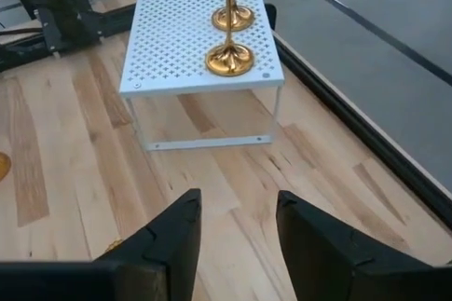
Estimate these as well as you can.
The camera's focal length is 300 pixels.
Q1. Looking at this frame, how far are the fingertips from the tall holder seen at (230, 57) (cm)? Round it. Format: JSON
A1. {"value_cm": 33}

